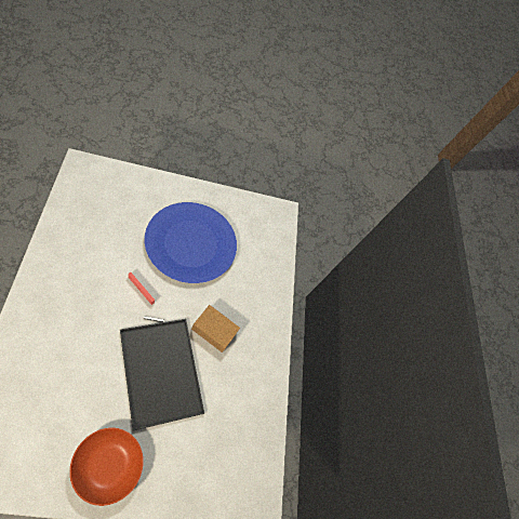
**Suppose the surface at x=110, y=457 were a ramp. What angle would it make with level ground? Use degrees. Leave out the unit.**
0

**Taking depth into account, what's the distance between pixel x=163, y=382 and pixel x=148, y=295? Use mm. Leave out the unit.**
220

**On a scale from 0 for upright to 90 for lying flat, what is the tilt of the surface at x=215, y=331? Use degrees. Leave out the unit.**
89

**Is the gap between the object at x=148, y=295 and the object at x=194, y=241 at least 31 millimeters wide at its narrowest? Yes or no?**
Yes

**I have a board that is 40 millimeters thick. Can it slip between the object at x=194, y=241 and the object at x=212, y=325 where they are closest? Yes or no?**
Yes

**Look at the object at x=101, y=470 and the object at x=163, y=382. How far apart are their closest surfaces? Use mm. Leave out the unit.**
21

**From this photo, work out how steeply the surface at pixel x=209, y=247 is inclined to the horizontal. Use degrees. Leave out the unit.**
0

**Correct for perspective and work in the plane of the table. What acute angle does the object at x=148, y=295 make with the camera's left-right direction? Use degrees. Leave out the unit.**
45

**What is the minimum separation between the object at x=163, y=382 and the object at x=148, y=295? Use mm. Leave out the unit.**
54

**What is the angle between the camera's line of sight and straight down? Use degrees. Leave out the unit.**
31

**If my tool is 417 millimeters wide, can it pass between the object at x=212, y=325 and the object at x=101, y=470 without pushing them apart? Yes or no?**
No

